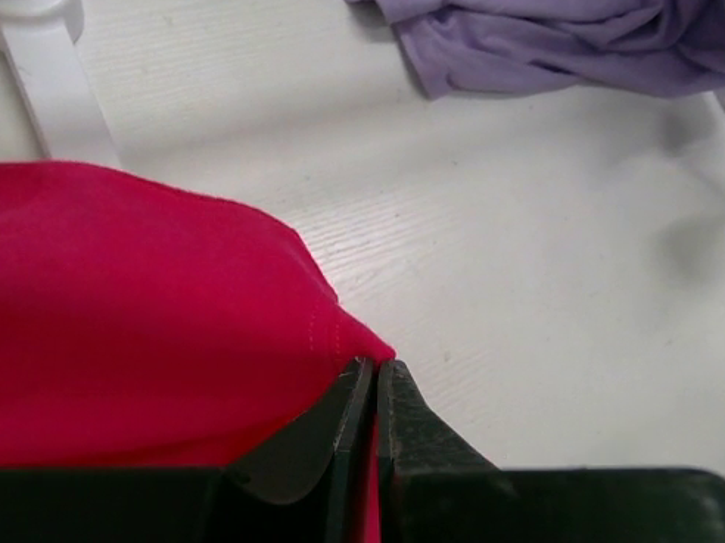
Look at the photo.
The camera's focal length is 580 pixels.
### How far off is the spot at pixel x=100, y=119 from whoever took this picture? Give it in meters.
The spot at pixel x=100, y=119 sits about 0.295 m away.

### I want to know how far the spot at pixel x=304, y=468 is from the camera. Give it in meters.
Estimated at 0.078 m.

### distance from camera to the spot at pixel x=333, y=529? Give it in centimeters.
Somewhere near 7.1 cm.

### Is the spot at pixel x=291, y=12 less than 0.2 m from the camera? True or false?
False.

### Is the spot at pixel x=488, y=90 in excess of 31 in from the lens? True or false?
False.

